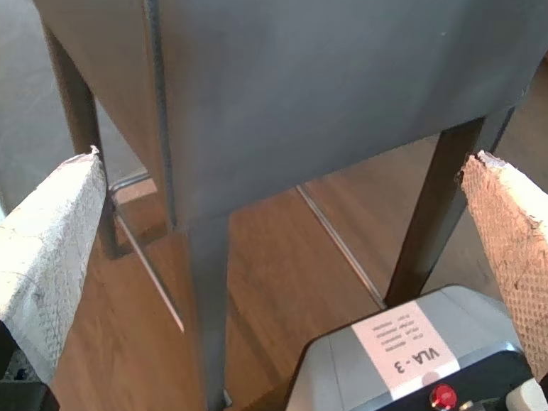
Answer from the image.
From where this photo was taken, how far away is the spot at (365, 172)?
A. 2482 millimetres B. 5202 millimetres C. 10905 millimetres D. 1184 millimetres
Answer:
D
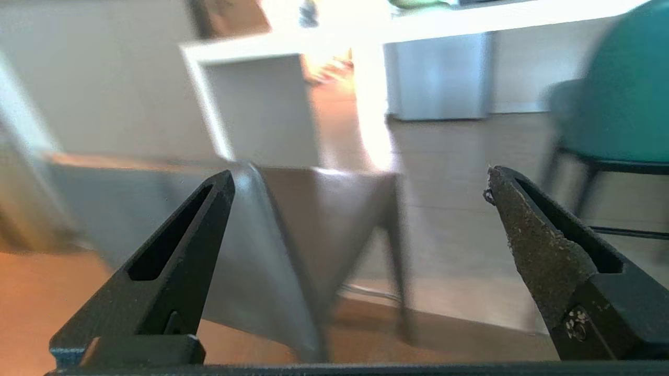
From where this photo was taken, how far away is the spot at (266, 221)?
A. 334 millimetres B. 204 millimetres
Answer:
A
